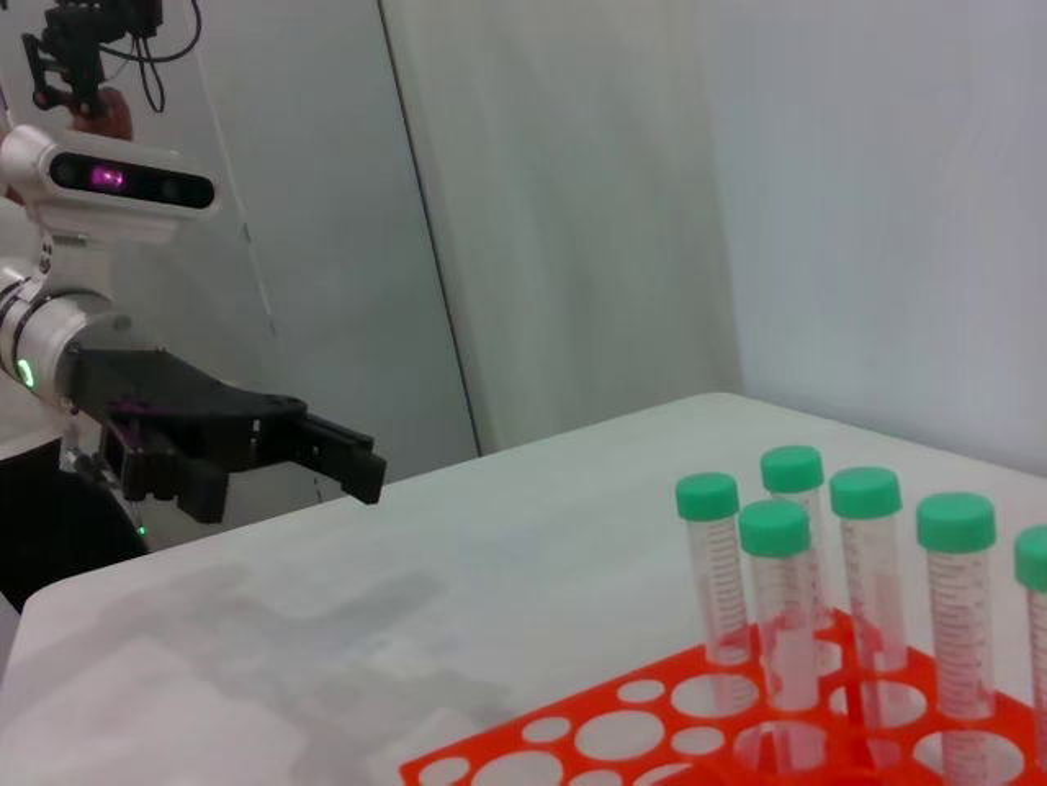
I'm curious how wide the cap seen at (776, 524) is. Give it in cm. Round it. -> Approx. 2 centimetres
